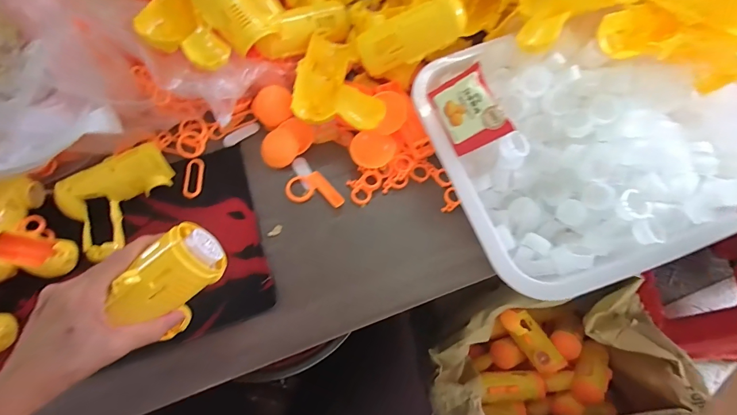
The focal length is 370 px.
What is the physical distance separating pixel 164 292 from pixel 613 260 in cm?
42.0

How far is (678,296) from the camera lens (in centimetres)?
112.9

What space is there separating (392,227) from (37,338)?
1.127 feet

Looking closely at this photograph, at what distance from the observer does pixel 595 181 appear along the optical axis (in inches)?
14.97

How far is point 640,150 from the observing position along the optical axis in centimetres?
38.4

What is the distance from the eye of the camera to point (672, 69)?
1.318ft

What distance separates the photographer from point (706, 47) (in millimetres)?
399

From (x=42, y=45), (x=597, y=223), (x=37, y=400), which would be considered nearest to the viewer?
(x=37, y=400)

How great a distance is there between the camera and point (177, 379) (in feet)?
1.32

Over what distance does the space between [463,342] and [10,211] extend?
2.235 ft

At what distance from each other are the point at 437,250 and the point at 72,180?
1.485 ft

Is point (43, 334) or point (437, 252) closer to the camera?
point (43, 334)

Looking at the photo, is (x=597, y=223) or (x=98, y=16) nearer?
(x=597, y=223)

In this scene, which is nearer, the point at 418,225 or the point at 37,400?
the point at 37,400

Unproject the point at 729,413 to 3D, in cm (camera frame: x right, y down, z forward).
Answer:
(26.7, 15.2, 27.4)

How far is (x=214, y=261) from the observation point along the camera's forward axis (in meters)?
0.34

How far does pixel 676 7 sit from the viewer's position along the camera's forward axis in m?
0.41

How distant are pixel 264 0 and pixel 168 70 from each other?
0.15 m

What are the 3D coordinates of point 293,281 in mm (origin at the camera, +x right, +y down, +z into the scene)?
(-88, 87, 438)

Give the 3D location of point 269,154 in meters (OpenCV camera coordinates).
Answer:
(-0.131, -0.069, 0.490)

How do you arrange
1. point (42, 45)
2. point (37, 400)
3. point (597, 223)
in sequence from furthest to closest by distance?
point (42, 45), point (597, 223), point (37, 400)

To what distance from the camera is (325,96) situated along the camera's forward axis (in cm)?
50.1

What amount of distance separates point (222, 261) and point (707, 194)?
491 mm
